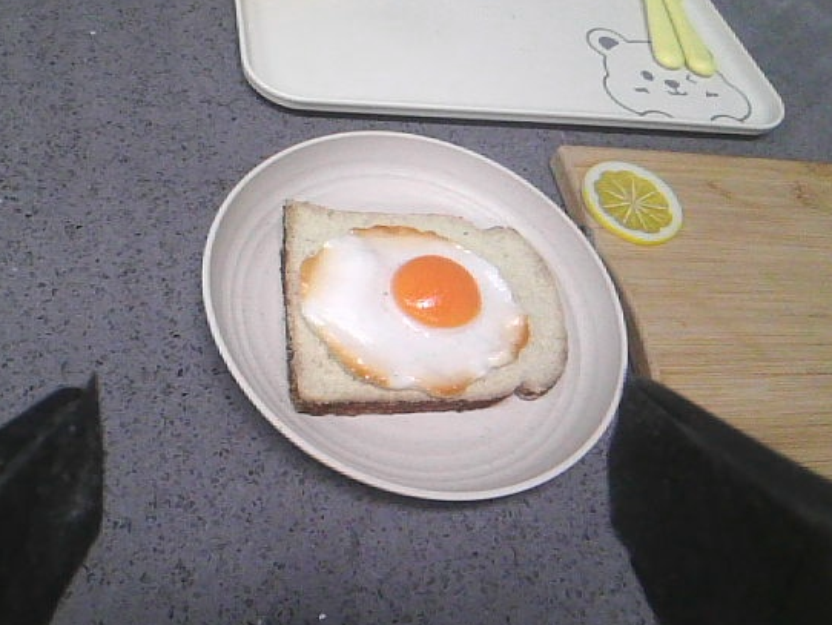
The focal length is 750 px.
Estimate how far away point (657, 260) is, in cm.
40.4
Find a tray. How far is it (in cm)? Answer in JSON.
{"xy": [478, 29], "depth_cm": 52.4}
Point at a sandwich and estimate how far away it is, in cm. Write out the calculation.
Position in the image: (421, 307)
Opposite edges: (284, 307), (561, 307)
Span in the image = 561 - 284 = 277 px
True span ~ 13.5 cm
Depth = focal length * true span / span in the image = 750 * 13.5 / 277 = 36.6 cm
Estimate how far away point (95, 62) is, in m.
0.42
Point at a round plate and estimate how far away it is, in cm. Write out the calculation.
Position in the image: (246, 229)
Opposite edges: (203, 263), (626, 369)
Span in the image = sqrt((626 - 203)**2 + (369 - 263)**2) = 436 px
True span ~ 19.8 cm
Depth = focal length * true span / span in the image = 750 * 19.8 / 436 = 34.1 cm
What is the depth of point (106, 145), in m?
0.39
